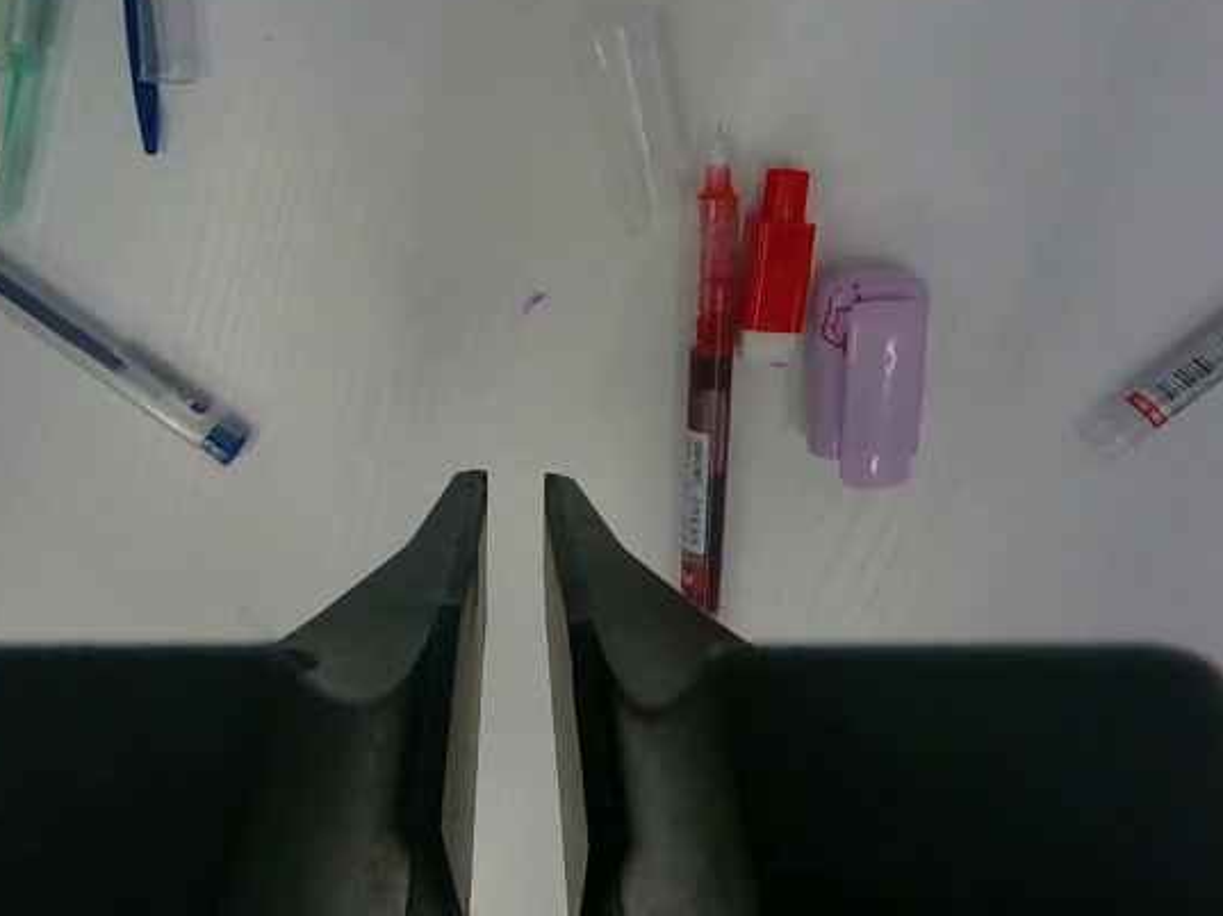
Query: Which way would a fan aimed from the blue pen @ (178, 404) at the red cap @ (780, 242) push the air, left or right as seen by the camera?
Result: right
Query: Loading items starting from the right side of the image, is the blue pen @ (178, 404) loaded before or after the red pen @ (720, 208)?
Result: after
